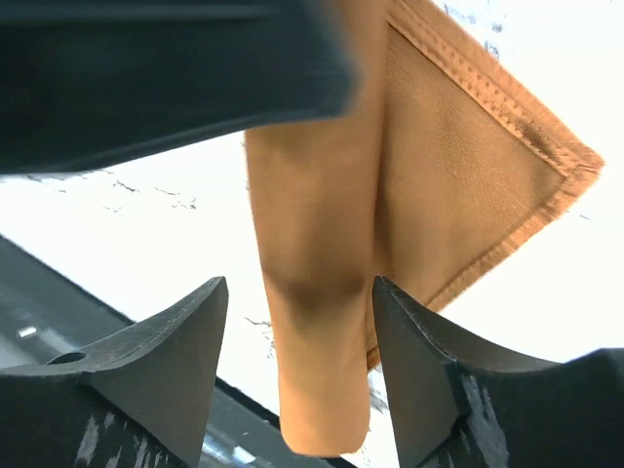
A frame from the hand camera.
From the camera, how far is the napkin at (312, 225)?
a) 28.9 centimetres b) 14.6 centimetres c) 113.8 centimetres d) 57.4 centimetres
b
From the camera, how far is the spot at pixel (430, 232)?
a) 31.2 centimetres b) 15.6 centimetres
b
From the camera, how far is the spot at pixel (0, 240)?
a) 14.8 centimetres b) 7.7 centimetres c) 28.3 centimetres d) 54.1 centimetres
c
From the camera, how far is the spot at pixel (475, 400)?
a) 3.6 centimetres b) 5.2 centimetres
b
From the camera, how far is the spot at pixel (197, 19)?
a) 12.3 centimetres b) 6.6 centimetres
b
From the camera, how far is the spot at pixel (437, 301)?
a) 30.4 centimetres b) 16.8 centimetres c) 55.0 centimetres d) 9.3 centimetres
b
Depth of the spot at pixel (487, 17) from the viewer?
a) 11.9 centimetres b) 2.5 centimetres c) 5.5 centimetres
a
